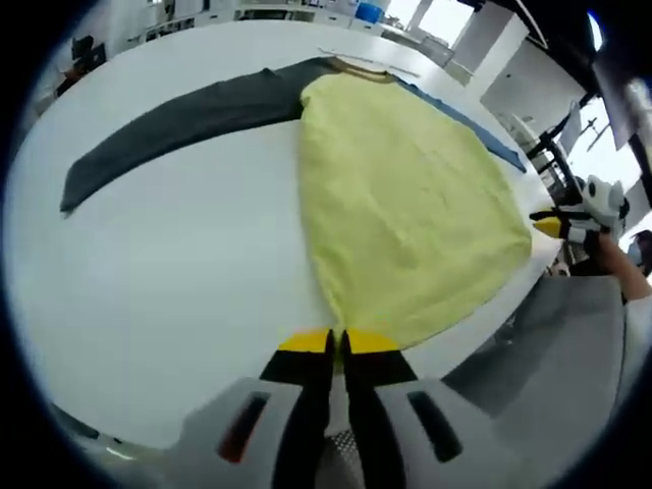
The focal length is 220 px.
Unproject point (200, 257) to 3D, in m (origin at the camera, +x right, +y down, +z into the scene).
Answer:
(-0.089, 0.013, 0.121)

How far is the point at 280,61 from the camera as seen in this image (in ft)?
0.908

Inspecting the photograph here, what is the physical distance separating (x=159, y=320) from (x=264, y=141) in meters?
0.172

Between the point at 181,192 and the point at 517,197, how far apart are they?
1.657 ft

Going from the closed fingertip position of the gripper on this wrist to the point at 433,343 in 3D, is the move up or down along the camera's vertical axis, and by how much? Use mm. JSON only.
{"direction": "down", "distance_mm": 30}

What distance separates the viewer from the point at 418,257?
156 millimetres

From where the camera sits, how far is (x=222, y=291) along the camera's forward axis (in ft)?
0.382

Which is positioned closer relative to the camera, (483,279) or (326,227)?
(326,227)

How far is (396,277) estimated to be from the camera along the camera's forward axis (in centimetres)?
14.4

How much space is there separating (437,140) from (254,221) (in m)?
0.275

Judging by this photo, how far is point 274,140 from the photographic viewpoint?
18.2 centimetres

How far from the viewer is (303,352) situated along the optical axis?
0.088 m

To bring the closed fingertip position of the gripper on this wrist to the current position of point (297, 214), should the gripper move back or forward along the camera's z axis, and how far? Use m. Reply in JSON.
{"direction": "forward", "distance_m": 0.030}

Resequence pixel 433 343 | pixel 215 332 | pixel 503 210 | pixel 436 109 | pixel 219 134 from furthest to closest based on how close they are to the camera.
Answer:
pixel 436 109, pixel 503 210, pixel 219 134, pixel 433 343, pixel 215 332

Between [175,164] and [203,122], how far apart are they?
0.205 feet

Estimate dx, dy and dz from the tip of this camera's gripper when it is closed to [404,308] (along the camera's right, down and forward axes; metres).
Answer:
(0.050, -0.002, 0.012)

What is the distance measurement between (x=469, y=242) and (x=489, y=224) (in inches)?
2.49

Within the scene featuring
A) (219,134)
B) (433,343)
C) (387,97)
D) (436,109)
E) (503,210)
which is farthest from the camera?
(436,109)

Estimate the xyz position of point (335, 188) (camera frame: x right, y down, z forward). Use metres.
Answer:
(0.000, -0.038, 0.164)

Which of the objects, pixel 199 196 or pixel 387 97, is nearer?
pixel 199 196

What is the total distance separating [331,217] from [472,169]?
0.813 ft

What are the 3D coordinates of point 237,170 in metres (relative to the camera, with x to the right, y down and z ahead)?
(-0.080, -0.055, 0.157)

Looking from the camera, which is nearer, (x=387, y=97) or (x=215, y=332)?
(x=215, y=332)

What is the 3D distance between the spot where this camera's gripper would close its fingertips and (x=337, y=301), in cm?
1.3

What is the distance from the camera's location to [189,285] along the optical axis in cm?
11.1

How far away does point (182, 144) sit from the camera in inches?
6.02

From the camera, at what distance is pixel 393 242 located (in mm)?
153
